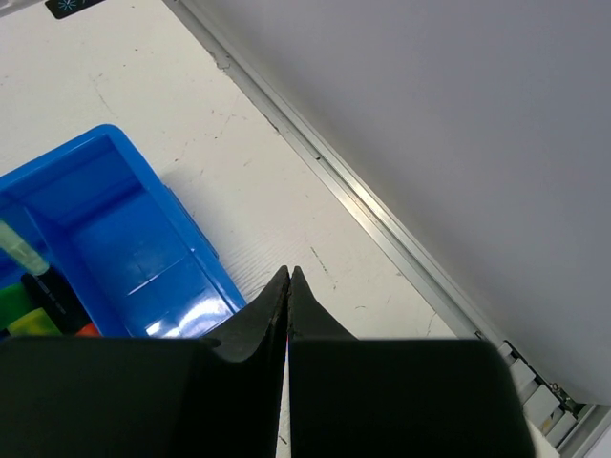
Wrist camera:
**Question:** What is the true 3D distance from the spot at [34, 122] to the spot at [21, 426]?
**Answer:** 44.6 cm

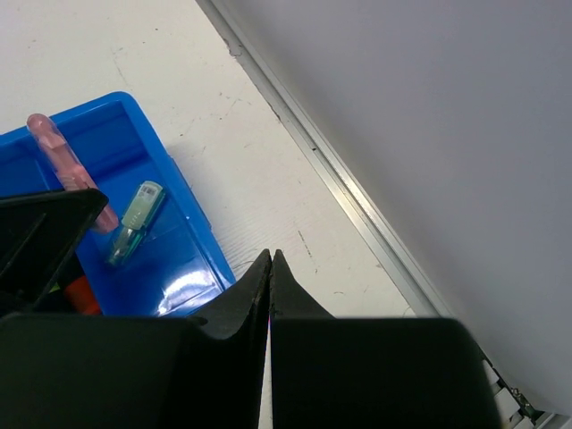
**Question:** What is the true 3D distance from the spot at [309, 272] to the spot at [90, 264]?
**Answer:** 19.4 cm

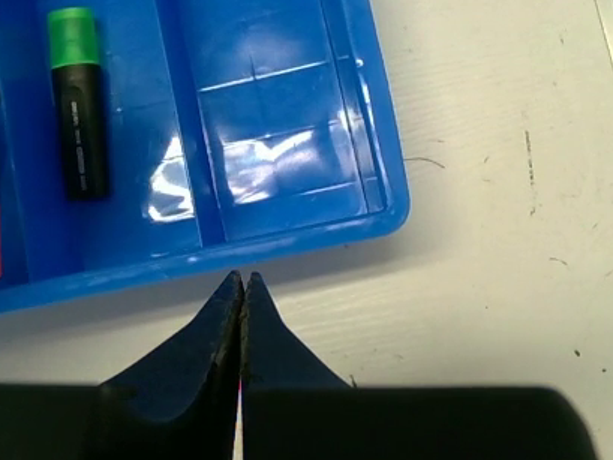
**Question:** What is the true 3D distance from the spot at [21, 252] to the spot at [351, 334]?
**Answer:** 18.6 cm

